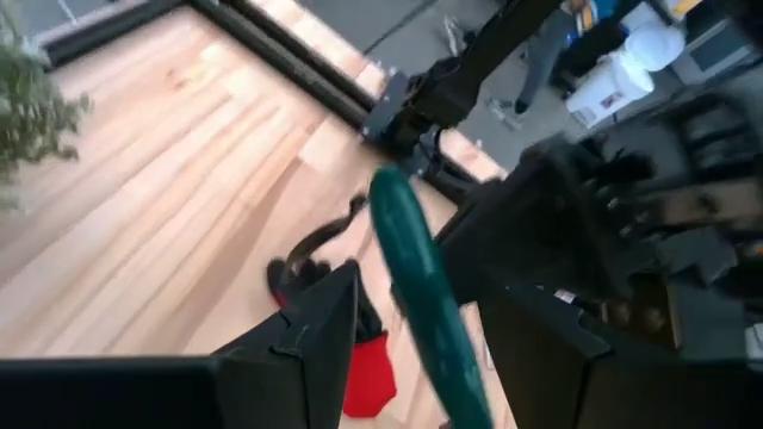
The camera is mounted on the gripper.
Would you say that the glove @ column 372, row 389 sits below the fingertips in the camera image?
yes
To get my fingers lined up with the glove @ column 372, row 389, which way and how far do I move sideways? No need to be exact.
left: 2cm
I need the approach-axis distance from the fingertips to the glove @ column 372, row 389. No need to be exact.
approx. 21cm
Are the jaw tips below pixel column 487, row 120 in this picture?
yes
